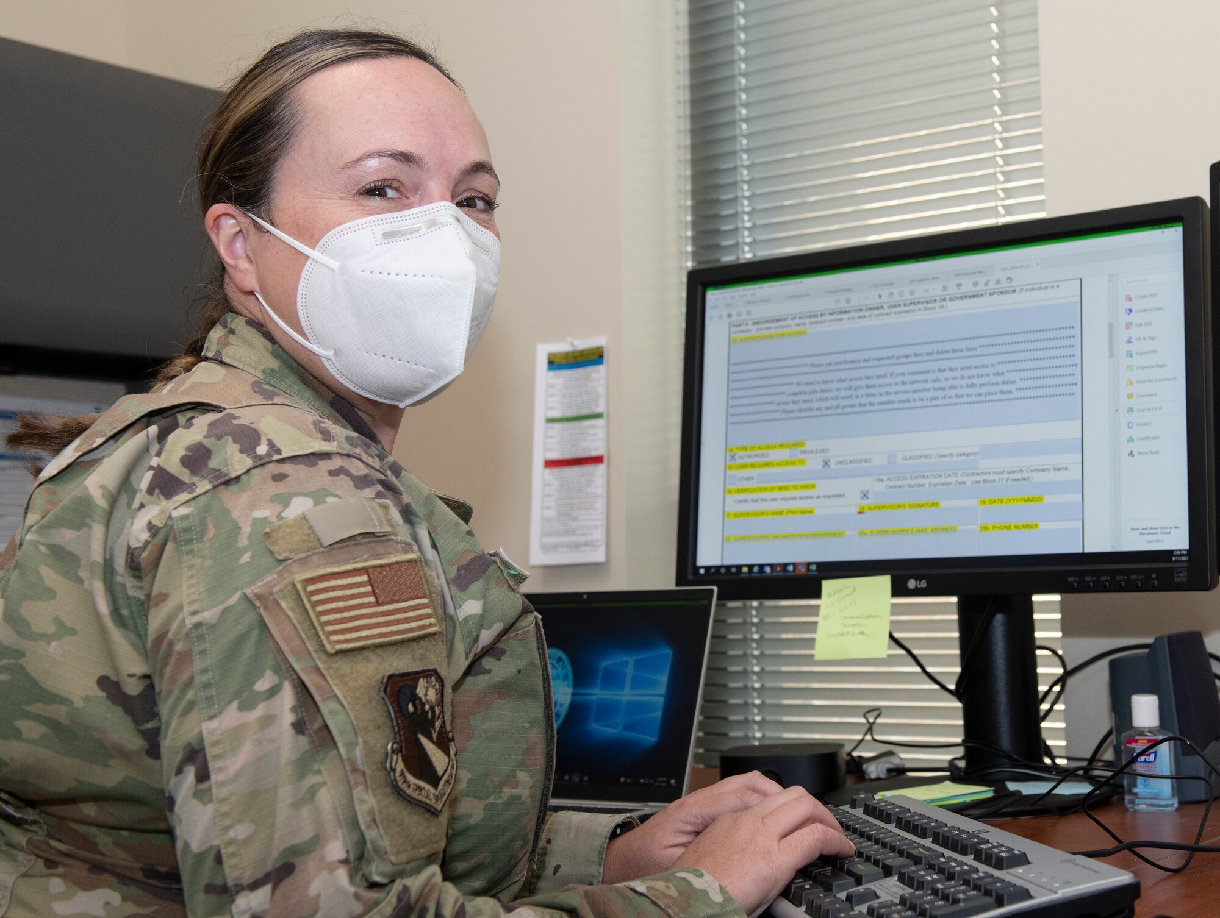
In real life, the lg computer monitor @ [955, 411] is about 0.45 m long.
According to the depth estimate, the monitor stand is 1.49 m from the camera.
